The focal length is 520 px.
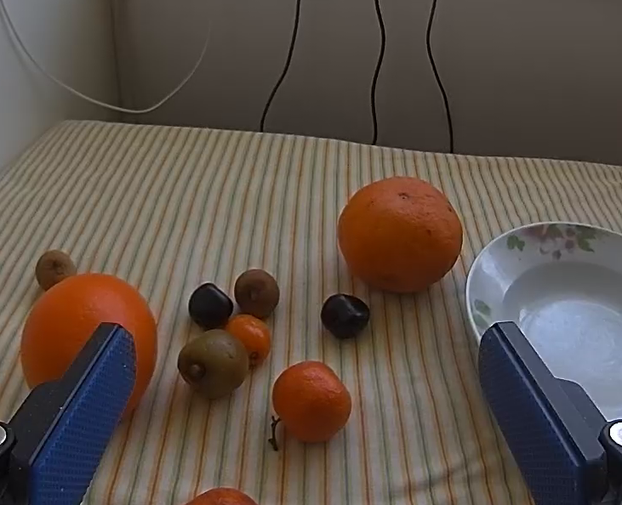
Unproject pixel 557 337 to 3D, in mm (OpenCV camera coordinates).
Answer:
(144, 54, 280)

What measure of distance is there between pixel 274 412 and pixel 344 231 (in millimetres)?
111

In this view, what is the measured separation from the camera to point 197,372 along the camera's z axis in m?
0.229

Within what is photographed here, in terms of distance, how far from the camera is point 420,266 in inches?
11.16

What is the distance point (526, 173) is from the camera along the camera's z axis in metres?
0.426

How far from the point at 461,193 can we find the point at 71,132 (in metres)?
0.339

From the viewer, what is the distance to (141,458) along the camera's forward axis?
216 millimetres

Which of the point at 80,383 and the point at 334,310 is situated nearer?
the point at 80,383

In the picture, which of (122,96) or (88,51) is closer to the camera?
(88,51)

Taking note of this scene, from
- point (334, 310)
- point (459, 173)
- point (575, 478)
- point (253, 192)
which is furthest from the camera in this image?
point (459, 173)

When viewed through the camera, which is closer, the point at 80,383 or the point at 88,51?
the point at 80,383

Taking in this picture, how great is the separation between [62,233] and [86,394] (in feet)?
0.898

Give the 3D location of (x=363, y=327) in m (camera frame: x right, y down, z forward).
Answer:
(0.028, 0.041, 0.278)

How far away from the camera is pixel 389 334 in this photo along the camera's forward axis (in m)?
0.288

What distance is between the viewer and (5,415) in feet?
0.719

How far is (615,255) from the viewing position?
1.013ft

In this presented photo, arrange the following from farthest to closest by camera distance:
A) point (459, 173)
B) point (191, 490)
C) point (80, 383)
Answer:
1. point (459, 173)
2. point (191, 490)
3. point (80, 383)

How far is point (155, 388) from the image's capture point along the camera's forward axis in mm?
247

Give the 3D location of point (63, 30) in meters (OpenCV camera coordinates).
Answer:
(-0.244, -0.211, 0.434)

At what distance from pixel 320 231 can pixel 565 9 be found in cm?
39.7

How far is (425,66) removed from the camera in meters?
0.537

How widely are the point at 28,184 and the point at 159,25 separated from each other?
0.878 ft

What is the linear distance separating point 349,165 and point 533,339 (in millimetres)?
205
